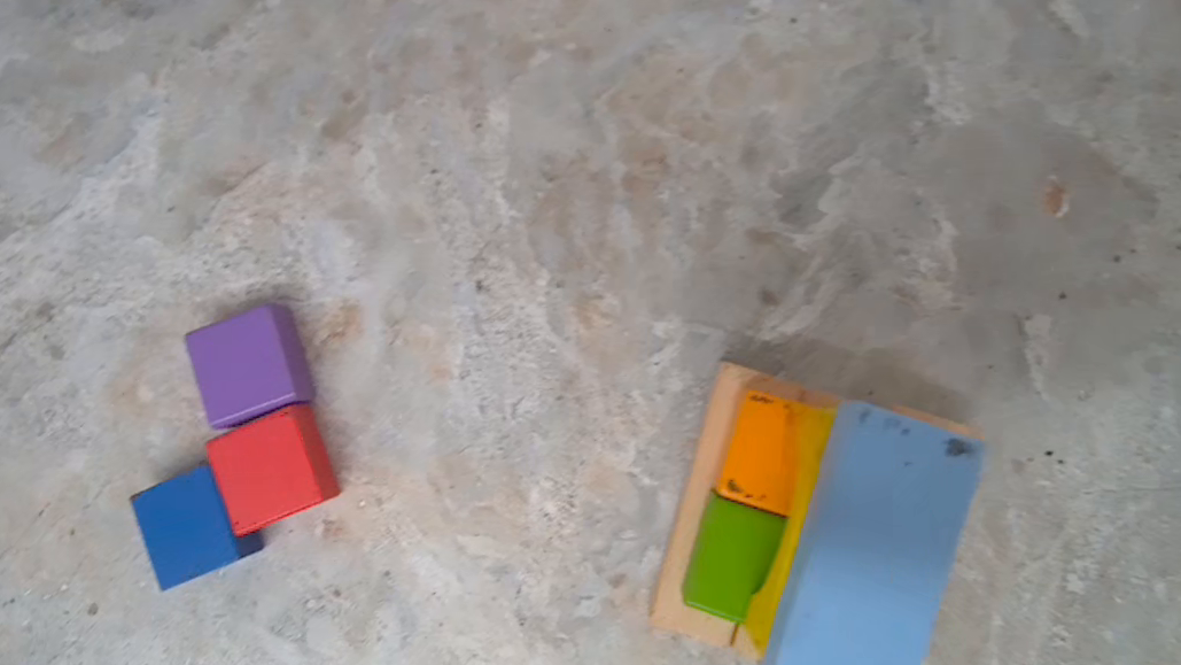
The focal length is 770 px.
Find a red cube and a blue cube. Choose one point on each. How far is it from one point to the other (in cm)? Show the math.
Red cube: pixel (271, 466), depth ~ 23.9 cm
Blue cube: pixel (183, 527), depth ~ 24.2 cm
Offset in the image plane ~ 3.4 cm
Depth offset = 24.2 - 23.9 = 0.3 cm
Straight-line distance = sqrt(offset in the image plane**2 + depth offset**2) = sqrt(3.4**2 + 0.3**2) = 3.4 cm
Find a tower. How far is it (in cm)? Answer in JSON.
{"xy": [808, 535], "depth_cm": 16.9}
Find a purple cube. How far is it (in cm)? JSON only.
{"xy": [248, 366], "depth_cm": 23.9}
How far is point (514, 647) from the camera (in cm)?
24.7
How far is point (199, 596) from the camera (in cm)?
25.7
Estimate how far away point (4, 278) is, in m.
0.26
